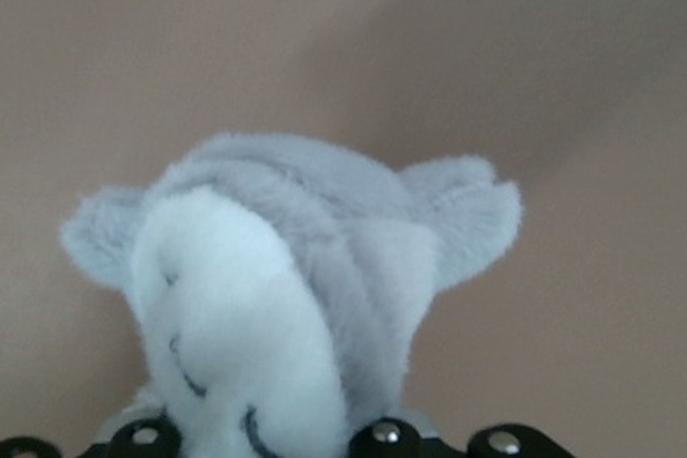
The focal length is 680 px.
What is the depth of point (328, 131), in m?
0.265
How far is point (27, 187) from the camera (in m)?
0.276
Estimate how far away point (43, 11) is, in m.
0.266
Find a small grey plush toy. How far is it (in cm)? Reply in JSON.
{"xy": [280, 266], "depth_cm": 12.8}
